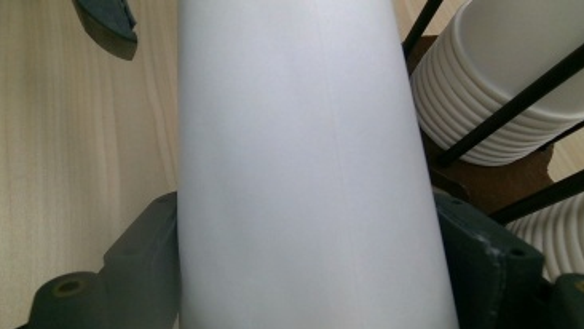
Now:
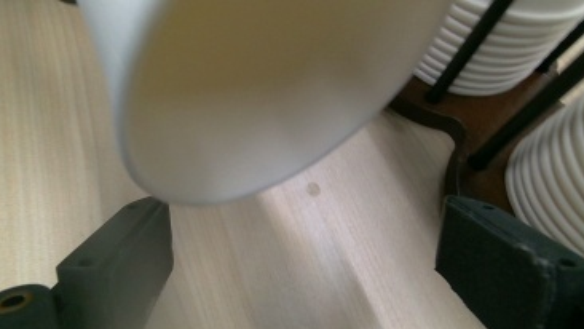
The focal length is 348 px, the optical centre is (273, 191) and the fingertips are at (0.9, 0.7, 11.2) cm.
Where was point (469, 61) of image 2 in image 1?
[486, 138]
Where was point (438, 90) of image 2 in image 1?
[450, 156]
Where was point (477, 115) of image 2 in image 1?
[480, 184]
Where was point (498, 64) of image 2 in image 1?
[507, 144]
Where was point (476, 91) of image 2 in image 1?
[482, 162]
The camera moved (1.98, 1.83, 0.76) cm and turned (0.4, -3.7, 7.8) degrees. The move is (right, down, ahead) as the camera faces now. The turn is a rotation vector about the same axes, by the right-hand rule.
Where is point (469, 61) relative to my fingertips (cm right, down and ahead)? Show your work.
Same point in image 1: (486, 138)
Lens distortion: small
Without the rotation = (486, 138) rotated by (-0.4, 3.7, -7.8) degrees = (508, 107)
Shift in y = 107 - 61 = 46 px
Pixels from centre = 107 - 191 = -84 px
Depth = (focal length * move down - pixels from centre * move ahead) / shift = (348 * 1.83 - (-84) * 0.76) / 46 = (636.84 - (-63.84)) / 46 = 700.68 / 46 = 15.2 cm
Right of the camera = (x - centre x) * depth / focal length = (469 - 273) * 15.2 / 348 = 8.6 cm
Down from the camera = (y - centre y) * depth / focal length = (61 - 191) * 15.2 / 348 = -5.7 cm
From the fingertips = (right, down, depth) - fingertips = (8.6, -5.7, 15.2) - (0.9, 0.7, 11.2) = (7.7, -6.4, 4.0) cm
Between the fingers? no
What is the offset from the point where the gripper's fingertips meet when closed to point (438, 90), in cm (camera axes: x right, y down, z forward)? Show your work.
Same point in image 1: (450, 156)
Lens distortion: small
Without the rotation = (450, 156) rotated by (-0.4, 3.7, -7.8) degrees = (472, 131)
Shift in y = 131 - 90 = 41 px
Pixels from centre = 131 - 191 = -60 px
Depth = (focal length * move down - pixels from centre * move ahead) / shift = (348 * 1.83 - (-60) * 0.76) / 41 = (636.84 - (-45.6)) / 41 = 682.44 / 41 = 16.6 cm
Right of the camera = (x - centre x) * depth / focal length = (438 - 273) * 16.6 / 348 = 7.9 cm
Down from the camera = (y - centre y) * depth / focal length = (90 - 191) * 16.6 / 348 = -4.8 cm
From the fingertips = (right, down, depth) - fingertips = (7.9, -4.8, 16.6) - (0.9, 0.7, 11.2) = (7.0, -5.5, 5.4) cm
Between the fingers? no
